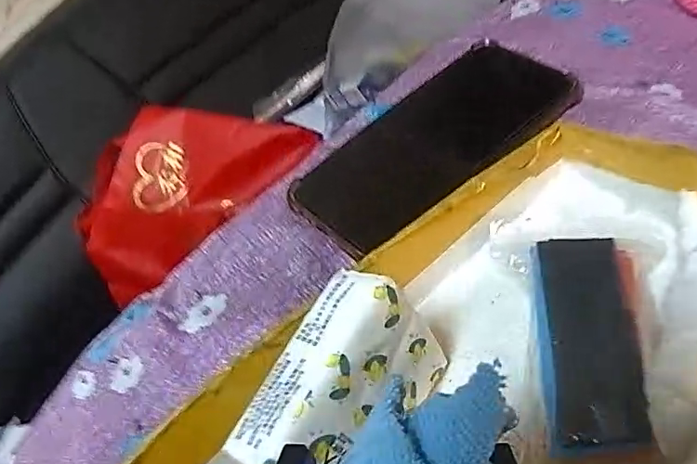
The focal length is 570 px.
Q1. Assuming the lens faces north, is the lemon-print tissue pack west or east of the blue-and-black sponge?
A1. west

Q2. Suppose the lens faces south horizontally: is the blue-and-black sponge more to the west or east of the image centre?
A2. west

